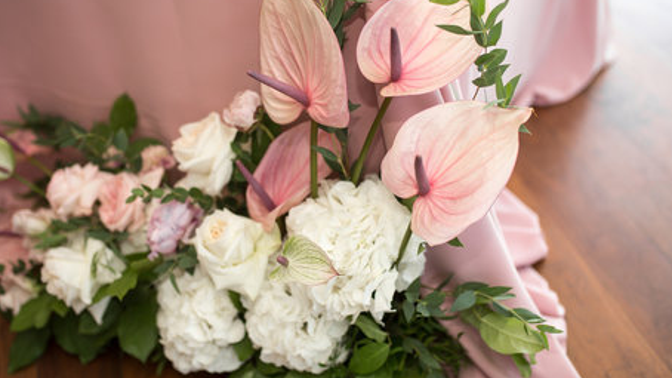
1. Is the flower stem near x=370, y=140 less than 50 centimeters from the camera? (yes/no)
No
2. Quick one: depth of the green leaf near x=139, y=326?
Approximately 108.1 centimeters.
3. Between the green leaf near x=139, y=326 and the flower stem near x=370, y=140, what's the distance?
It comes to 38.1 centimeters.
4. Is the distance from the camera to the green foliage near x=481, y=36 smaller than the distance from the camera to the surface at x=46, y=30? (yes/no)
Yes
